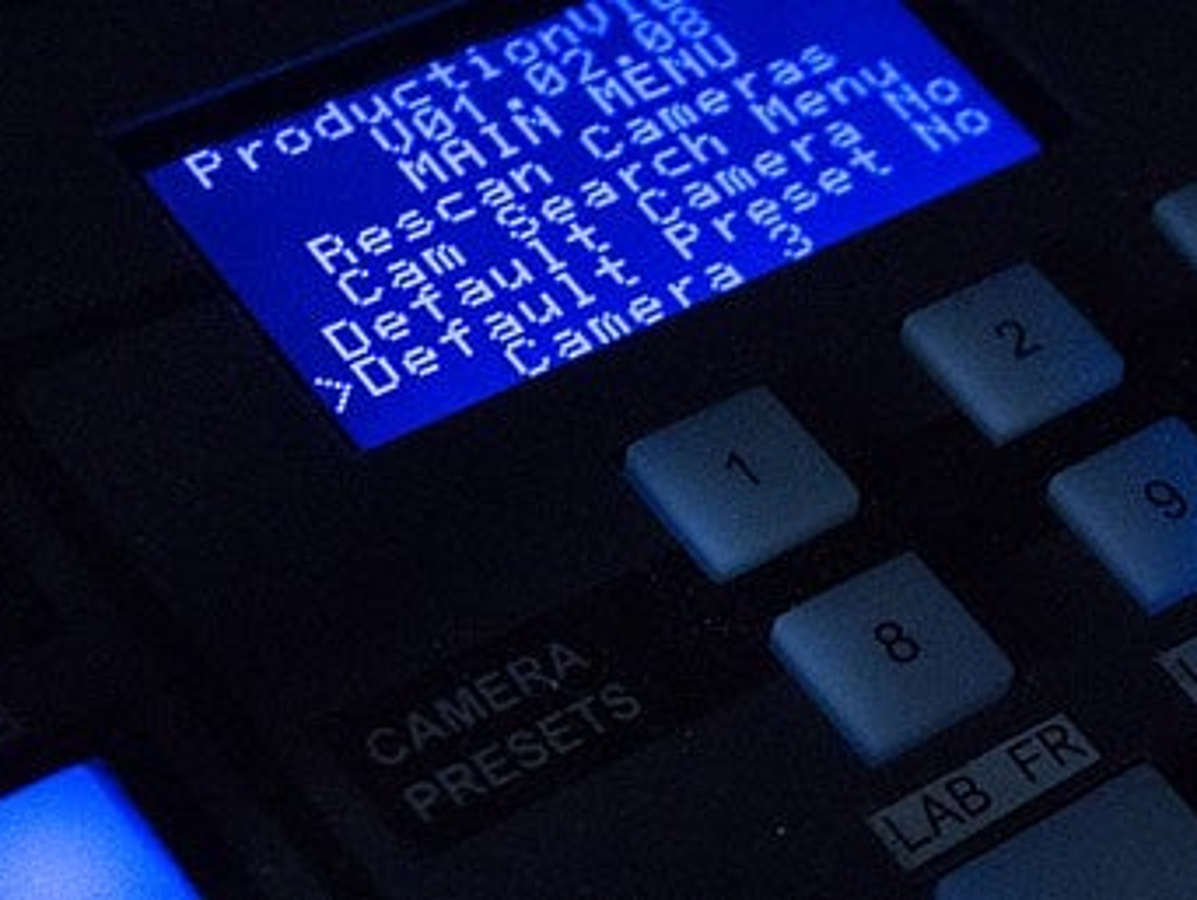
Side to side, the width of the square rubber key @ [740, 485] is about 1.2 cm.
